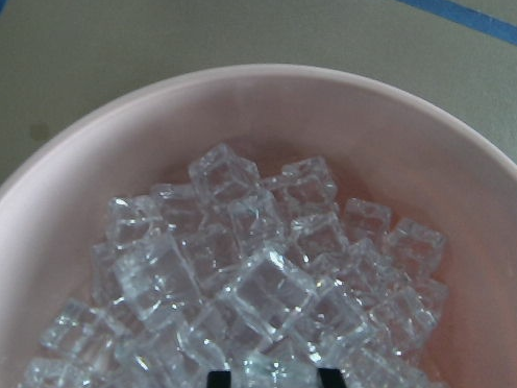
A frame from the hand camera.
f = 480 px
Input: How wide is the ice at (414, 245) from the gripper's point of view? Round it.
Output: 2 cm
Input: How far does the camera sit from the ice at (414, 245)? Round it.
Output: 19 cm
